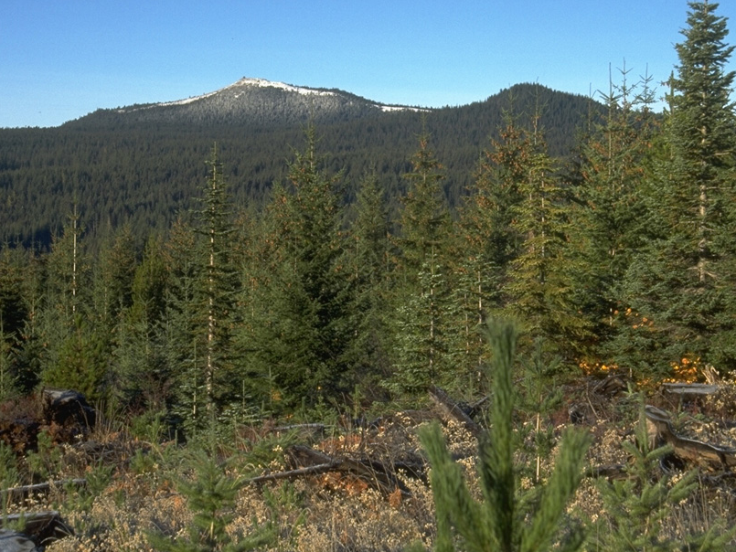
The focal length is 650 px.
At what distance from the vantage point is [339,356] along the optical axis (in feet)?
65.1

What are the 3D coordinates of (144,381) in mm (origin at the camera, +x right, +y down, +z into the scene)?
(-7831, 3705, 22626)

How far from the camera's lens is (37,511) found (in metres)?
4.28

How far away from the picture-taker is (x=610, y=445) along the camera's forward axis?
5.73 meters

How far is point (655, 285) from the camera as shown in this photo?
12.7m

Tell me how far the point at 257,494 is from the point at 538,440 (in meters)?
2.48

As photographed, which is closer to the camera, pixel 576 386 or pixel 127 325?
pixel 576 386

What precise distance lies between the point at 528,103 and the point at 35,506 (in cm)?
2594

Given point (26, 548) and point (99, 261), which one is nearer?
point (26, 548)

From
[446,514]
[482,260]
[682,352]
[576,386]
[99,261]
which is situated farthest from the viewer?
[99,261]

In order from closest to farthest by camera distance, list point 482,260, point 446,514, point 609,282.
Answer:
point 446,514 → point 609,282 → point 482,260

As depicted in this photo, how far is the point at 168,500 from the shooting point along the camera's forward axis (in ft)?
16.0

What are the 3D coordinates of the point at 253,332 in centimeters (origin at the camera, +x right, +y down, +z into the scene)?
(-381, 187, 2158)

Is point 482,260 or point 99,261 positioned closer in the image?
point 482,260

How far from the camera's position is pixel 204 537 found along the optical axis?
2.74 metres

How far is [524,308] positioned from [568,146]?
1465 cm

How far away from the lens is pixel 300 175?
76.8 ft

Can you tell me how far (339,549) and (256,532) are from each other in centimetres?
133

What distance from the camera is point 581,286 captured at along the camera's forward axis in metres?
14.1

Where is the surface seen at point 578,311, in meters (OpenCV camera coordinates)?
(4.48, 0.75, 14.01)

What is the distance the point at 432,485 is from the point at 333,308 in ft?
62.3

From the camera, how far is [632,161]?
21581 millimetres

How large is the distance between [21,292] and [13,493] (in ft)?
140
